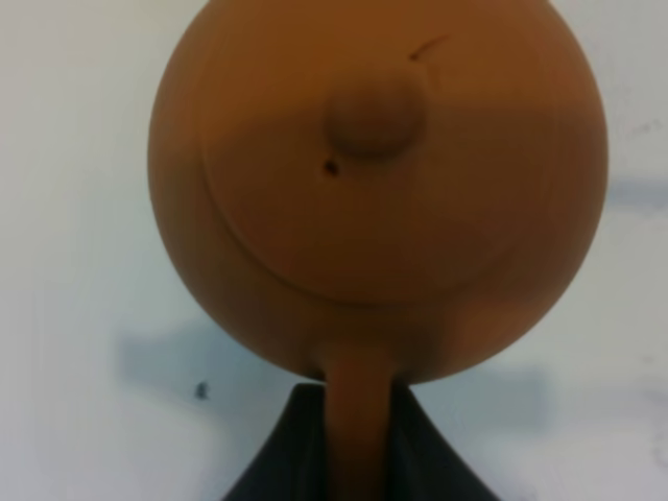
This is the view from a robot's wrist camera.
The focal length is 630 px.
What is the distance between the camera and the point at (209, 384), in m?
about 0.291m

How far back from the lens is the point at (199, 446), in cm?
about 29.3cm

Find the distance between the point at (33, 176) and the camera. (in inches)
about 13.0in

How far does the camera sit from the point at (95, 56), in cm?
about 31.4cm

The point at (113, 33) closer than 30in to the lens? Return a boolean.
true

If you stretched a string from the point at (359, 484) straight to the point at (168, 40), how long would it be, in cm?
about 25.7cm

